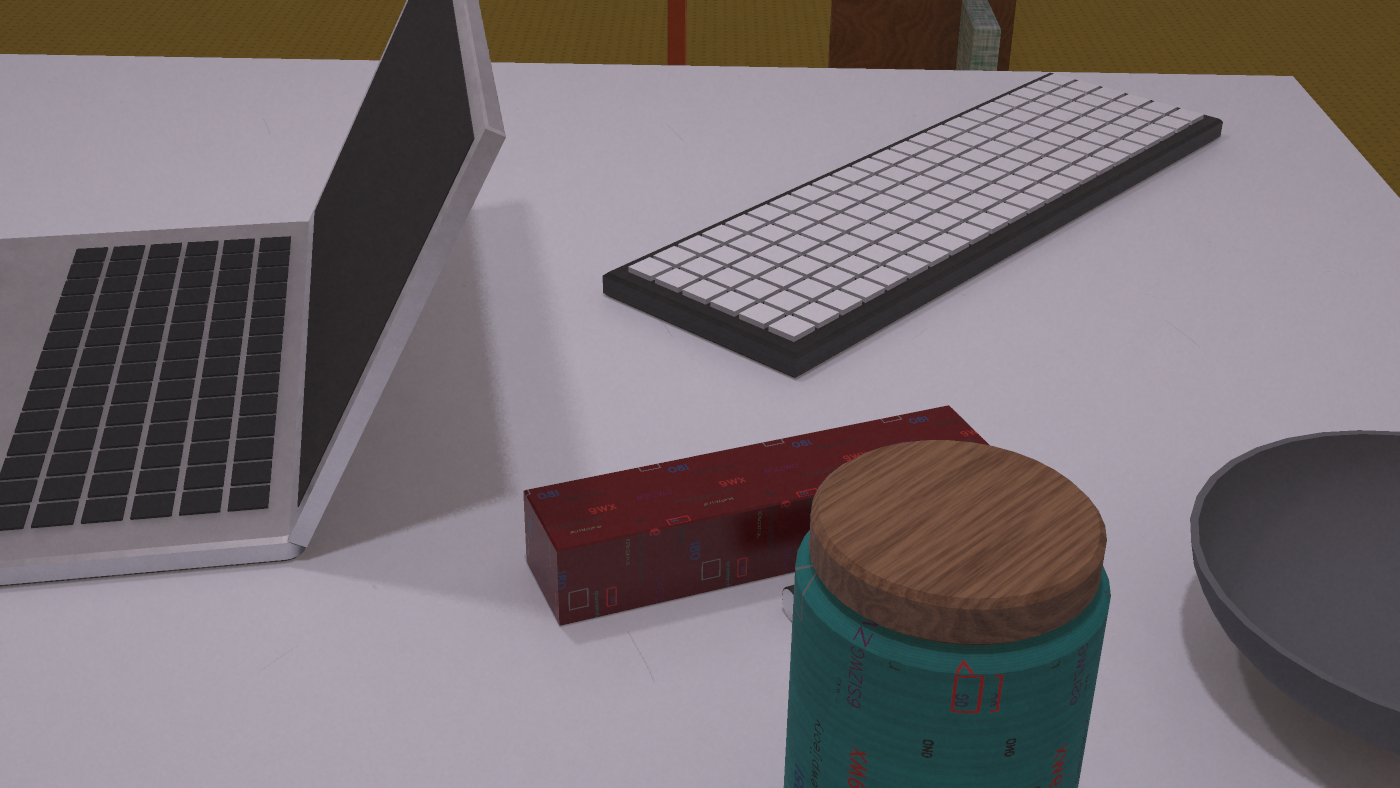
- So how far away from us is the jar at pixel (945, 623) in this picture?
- roughly 422 millimeters
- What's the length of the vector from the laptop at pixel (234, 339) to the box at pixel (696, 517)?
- roughly 286 millimeters
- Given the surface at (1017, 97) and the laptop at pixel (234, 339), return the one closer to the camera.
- the laptop at pixel (234, 339)
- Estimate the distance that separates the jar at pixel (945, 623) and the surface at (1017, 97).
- roughly 729 millimeters
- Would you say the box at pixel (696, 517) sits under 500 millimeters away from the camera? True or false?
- false
